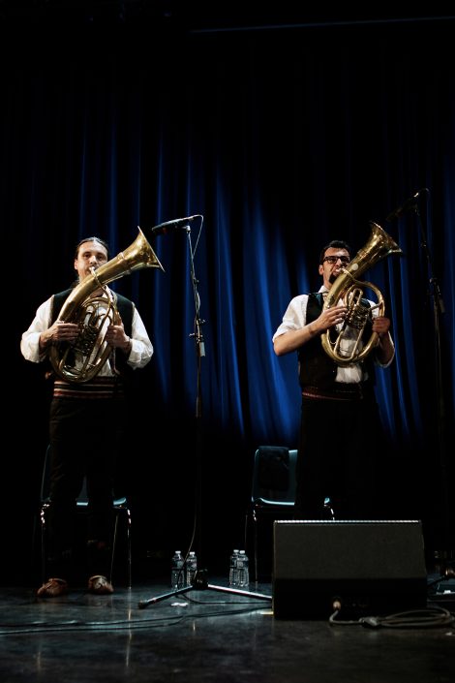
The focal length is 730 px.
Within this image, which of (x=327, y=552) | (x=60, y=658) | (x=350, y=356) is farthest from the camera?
(x=350, y=356)

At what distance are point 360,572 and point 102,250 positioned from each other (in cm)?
240

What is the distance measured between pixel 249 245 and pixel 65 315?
1966mm

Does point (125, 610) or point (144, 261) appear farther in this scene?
point (144, 261)

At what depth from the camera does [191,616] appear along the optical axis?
3326 mm

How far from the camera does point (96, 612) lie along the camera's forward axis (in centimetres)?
345

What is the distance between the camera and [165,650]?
8.66ft

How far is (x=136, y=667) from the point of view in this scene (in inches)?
94.6

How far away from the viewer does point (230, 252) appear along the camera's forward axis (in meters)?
5.64

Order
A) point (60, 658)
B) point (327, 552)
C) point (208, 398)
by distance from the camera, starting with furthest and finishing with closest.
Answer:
point (208, 398) → point (327, 552) → point (60, 658)

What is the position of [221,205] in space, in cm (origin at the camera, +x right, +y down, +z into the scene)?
(-5, -105, 568)

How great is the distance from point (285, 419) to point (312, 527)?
2.37m

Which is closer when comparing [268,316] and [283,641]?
[283,641]

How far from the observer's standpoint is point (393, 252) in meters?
4.12

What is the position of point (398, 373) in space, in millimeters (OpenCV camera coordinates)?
(1270, 237, 5461)

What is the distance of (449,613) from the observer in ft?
10.00

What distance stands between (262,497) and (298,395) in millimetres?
851

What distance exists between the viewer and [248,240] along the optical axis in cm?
564

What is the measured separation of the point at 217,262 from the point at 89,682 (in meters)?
3.75

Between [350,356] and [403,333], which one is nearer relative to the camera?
[350,356]

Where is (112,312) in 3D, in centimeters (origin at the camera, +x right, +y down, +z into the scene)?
(-66, -17, 420)

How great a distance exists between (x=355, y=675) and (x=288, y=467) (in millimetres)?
2784

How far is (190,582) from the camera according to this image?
14.1 feet
